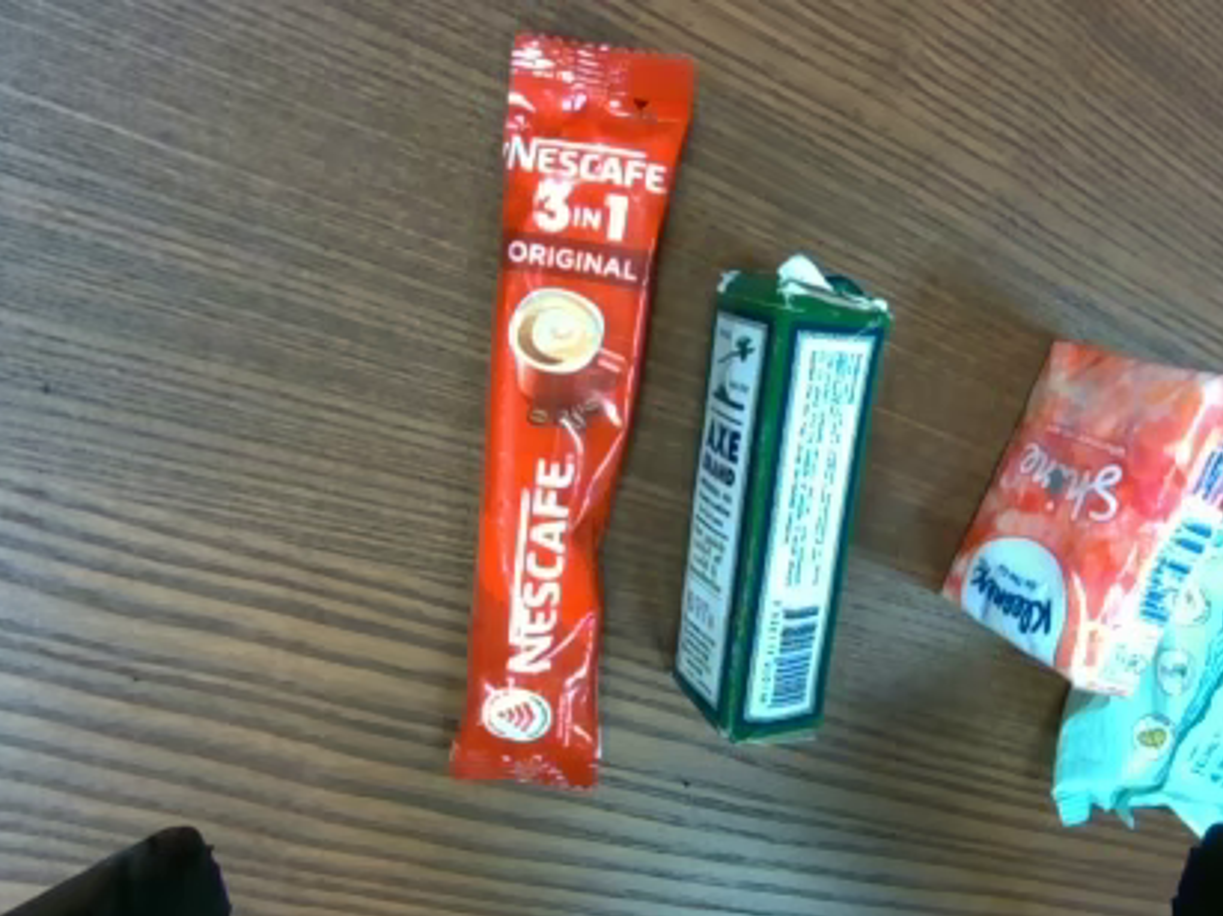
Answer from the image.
Euclidean the red-orange packet at (596, 99)–the teal packet at (1164, 744) (inches) = 8.5
approx. length of the green snack packet at (801, 325) (inches) = 3.9
true width of the green snack packet at (801, 325) (inches) = 1.3
